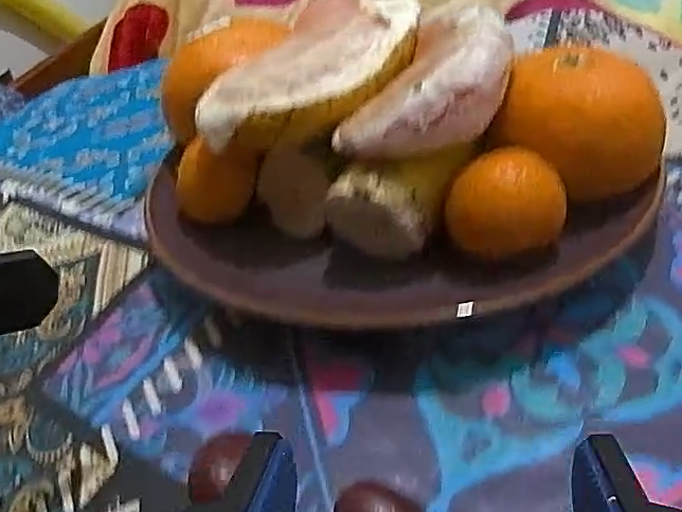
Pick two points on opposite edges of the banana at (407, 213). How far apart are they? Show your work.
Physical span ≈ 2.9 cm
Edges: (397, 161), (416, 254)
Apparent span = √((416 − 397)² + (254 − 161)²) = 95 px
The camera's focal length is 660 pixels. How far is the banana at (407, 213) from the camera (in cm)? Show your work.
Distance = focal length × physical span ÷ apparent span = 660 × 2.9 ÷ 95 = 20.1 cm
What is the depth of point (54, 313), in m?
0.218
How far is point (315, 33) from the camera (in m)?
0.224
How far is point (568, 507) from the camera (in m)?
0.154
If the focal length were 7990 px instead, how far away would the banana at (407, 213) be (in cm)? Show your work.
Distance = focal length × physical span ÷ apparent span = 7990 × 2.9 ÷ 95 = 243.9 cm
